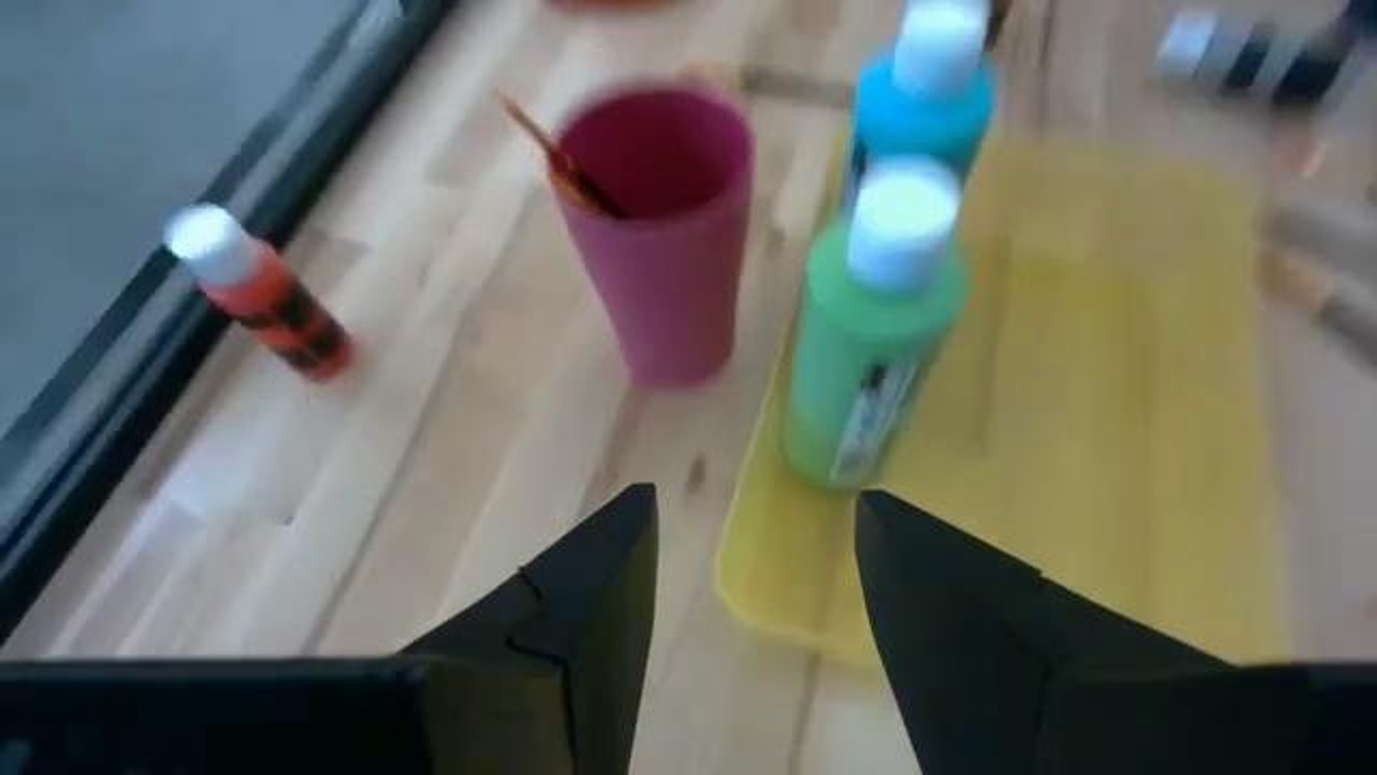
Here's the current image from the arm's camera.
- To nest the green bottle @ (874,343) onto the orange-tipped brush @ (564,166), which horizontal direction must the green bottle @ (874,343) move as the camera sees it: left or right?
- Left
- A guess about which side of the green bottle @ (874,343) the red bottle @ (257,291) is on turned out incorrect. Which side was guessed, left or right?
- Right
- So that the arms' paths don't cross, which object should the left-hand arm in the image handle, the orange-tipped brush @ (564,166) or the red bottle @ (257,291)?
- The red bottle
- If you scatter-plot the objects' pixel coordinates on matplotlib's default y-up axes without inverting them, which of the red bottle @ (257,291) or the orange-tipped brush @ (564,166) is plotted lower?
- The orange-tipped brush
